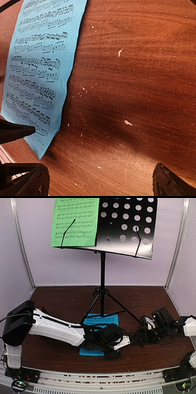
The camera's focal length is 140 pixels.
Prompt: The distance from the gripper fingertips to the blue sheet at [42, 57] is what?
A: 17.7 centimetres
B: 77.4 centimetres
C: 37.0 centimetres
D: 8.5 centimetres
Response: A

